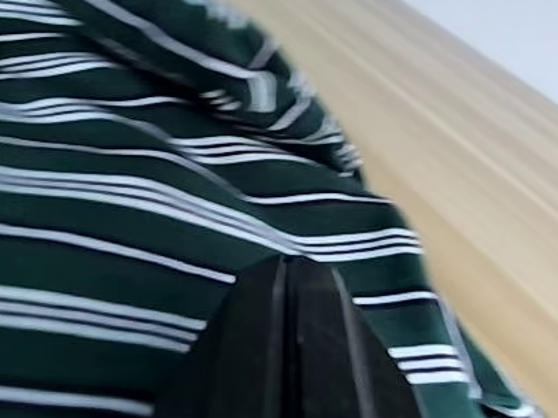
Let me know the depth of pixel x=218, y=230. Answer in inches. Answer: 5.1 inches
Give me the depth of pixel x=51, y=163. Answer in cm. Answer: 12.5 centimetres
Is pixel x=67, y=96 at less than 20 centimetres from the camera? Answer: yes
